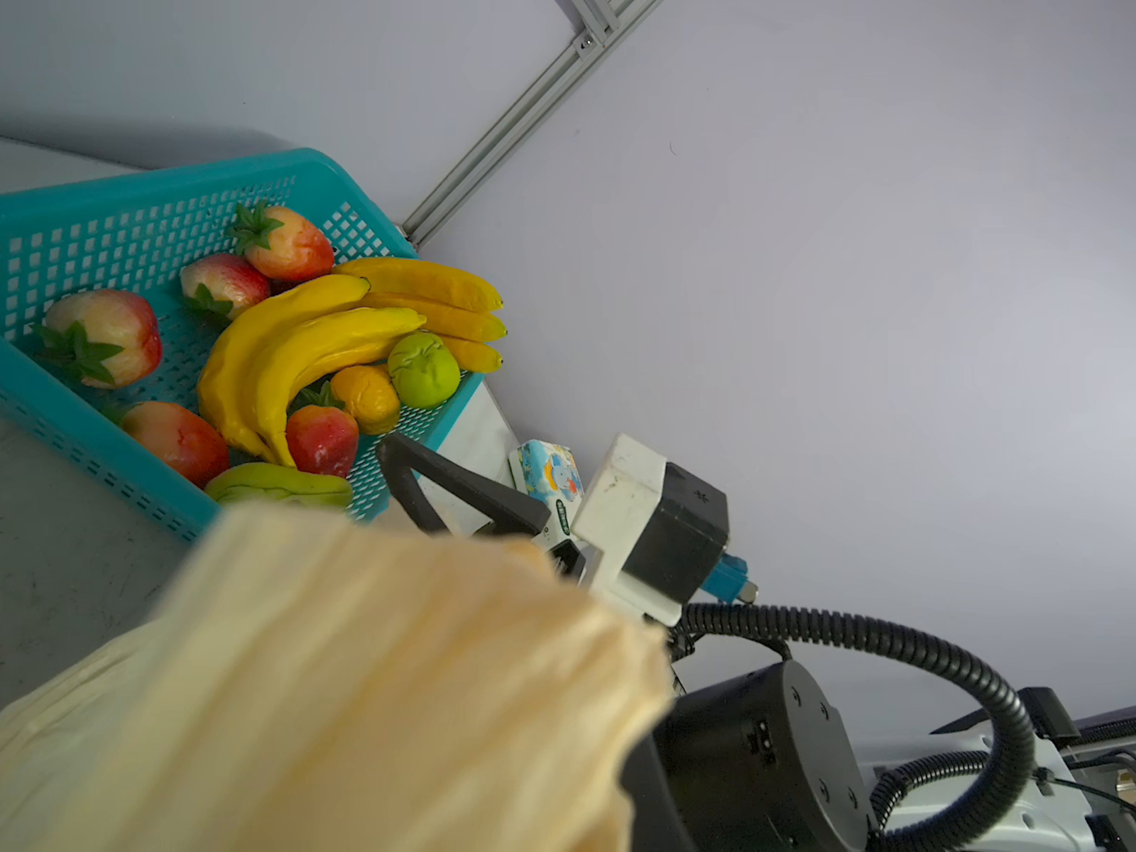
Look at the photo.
### Jaw opening for the green round fruit (inches)? Leave out the unit.
2.4

### As seen in the photo, which lies farther from the camera: the teal basket or the green round fruit?
green round fruit

